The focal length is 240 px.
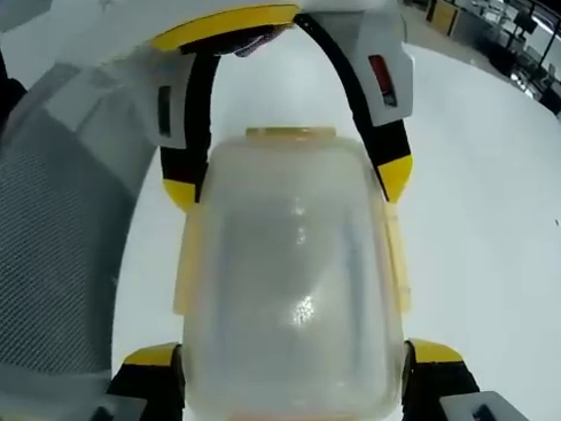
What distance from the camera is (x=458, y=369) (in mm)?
58

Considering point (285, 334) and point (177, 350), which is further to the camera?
point (285, 334)

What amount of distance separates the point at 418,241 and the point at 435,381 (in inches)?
6.12

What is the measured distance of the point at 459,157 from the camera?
0.799ft

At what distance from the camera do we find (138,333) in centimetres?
16.2

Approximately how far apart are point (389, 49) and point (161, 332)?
232 mm

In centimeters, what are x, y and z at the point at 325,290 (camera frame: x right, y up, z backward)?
(2.7, -4.9, -14.2)

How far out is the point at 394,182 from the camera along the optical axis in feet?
0.411

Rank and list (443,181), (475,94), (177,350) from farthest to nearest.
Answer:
(475,94) > (443,181) > (177,350)

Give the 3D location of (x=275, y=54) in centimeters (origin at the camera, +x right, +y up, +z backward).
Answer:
(-1.1, 28.0, -37.0)

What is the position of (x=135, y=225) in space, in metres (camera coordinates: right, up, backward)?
(-0.145, -0.012, -0.212)

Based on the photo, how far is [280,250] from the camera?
155mm

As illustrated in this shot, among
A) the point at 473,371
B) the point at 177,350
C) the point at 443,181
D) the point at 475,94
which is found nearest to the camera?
the point at 177,350

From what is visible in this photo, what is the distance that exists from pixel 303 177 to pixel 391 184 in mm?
68

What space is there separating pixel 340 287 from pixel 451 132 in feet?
0.943

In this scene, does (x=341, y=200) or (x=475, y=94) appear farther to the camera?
(x=475, y=94)

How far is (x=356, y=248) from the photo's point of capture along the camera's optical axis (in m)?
0.151

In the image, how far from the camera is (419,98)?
305mm

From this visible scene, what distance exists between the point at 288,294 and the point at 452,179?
0.747 ft

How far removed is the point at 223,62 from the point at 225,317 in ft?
1.325

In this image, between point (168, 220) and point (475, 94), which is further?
point (475, 94)

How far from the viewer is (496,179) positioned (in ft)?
0.746

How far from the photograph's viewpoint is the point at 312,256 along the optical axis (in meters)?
0.152
